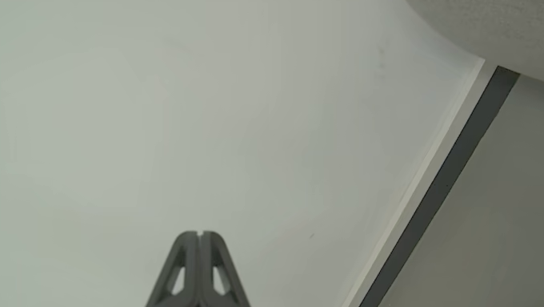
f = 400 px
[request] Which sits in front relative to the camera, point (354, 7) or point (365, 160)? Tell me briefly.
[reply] Point (354, 7) and point (365, 160) differ in depth, and the closer of them is point (354, 7).
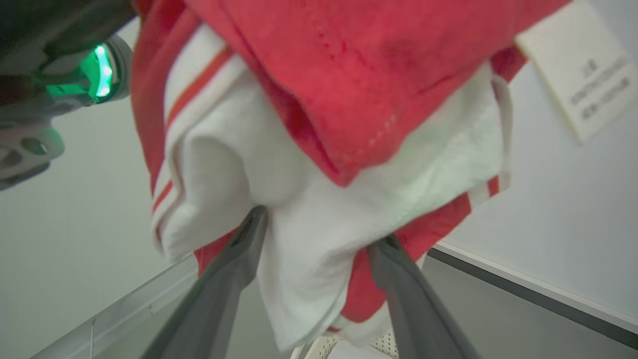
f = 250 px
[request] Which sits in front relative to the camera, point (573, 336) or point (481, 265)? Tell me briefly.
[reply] Point (573, 336) and point (481, 265) differ in depth, and the closer of them is point (573, 336).
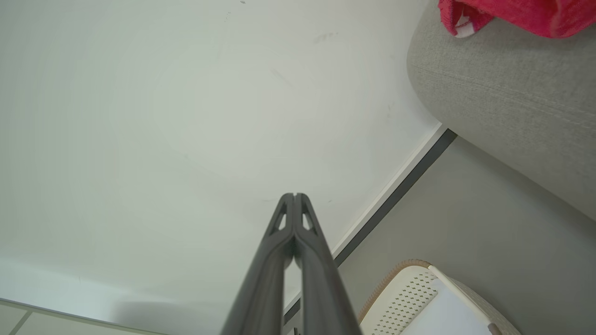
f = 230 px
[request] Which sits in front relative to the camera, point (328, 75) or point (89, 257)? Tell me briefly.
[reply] Point (328, 75) and point (89, 257) differ in depth, and the closer of them is point (328, 75).
